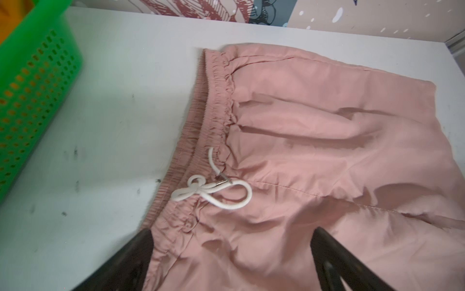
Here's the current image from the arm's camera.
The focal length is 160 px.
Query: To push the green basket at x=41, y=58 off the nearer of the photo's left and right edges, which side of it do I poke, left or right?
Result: right
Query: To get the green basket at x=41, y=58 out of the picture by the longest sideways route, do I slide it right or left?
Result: right
